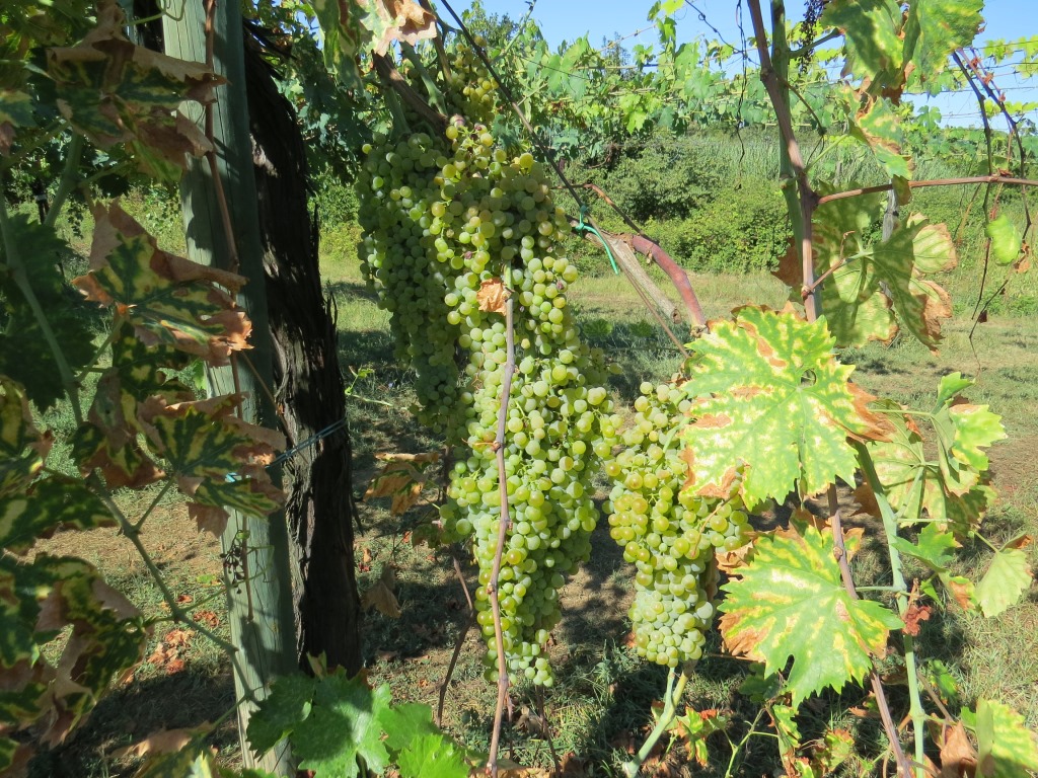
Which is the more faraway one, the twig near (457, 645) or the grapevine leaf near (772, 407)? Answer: twig
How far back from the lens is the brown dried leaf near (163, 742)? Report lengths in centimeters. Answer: 53.3
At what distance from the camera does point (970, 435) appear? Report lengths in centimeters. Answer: 65.0
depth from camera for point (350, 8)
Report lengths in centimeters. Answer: 57.7
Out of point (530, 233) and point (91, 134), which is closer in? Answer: point (91, 134)
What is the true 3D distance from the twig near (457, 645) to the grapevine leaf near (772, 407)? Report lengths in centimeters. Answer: 32.4
